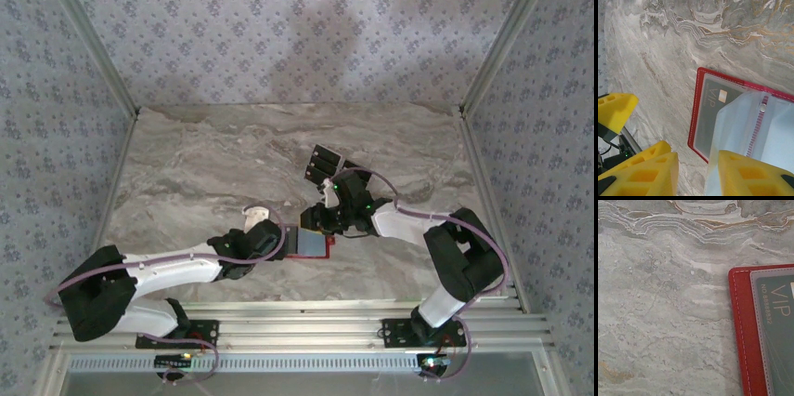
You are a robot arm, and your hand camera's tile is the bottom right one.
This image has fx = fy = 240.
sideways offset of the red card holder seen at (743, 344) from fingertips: 2.0 cm right.
